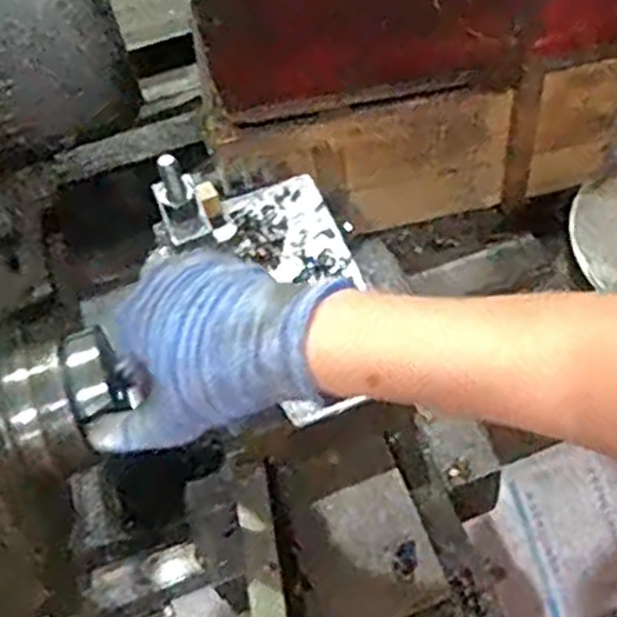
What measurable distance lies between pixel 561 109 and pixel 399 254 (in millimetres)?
199

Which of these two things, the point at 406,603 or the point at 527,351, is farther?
the point at 406,603

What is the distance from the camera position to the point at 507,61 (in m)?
0.63

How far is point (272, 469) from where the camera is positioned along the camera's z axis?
0.48 meters

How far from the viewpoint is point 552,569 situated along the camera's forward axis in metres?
0.59

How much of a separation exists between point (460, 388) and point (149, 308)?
14.7 centimetres

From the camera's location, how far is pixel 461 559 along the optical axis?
18.53 inches

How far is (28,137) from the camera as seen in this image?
663mm

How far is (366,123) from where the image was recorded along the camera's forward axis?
668mm

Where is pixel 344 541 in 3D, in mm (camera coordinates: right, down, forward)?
(20, 124, 462)

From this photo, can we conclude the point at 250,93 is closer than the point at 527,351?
No

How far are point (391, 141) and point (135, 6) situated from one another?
0.55 meters

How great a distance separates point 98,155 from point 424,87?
0.41 m

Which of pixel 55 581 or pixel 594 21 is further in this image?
pixel 594 21

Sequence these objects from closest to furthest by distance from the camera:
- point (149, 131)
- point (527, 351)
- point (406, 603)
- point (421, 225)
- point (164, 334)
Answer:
1. point (527, 351)
2. point (164, 334)
3. point (406, 603)
4. point (421, 225)
5. point (149, 131)

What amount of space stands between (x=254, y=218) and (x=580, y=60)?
30.1 centimetres

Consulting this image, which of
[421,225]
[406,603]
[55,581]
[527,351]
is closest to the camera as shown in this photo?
[527,351]

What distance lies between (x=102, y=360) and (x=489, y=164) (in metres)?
0.42

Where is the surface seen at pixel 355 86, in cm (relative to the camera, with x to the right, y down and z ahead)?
(3.7, -17.6, 63.9)

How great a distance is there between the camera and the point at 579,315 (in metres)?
0.34

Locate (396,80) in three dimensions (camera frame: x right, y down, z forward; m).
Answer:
(0.070, -0.181, 0.639)

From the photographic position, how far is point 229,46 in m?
0.59

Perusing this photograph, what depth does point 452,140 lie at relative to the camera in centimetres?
69.2
